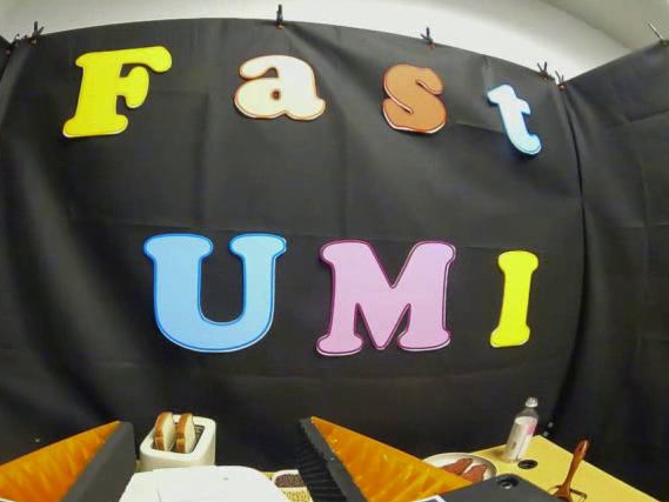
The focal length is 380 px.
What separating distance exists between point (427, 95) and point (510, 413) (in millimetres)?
1069

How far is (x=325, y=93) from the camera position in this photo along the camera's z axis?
0.927 metres

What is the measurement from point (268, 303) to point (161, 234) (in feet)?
1.015

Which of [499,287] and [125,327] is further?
[499,287]

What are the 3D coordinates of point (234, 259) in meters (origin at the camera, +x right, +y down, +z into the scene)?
(-0.227, 0.022, 0.836)

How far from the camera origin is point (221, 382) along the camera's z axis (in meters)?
0.800

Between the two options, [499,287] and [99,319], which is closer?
[99,319]

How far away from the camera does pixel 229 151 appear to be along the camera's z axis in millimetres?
849

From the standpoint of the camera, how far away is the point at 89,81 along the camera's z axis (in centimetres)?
75.7

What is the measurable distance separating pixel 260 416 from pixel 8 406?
2.179 feet

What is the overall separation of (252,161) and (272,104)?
7.63 inches

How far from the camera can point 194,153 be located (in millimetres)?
824

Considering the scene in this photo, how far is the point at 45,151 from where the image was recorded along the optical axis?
713 millimetres

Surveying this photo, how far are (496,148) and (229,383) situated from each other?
102.6cm

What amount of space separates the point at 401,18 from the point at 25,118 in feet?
4.135

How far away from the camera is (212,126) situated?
0.839 metres

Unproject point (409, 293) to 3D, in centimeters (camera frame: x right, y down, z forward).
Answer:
(18.8, 11.3, 90.5)

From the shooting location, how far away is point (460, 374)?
91.7 cm

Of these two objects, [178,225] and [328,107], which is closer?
[178,225]

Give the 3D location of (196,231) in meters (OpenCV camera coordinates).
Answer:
(-0.313, -0.053, 0.817)

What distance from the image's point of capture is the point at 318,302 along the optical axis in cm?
87.4
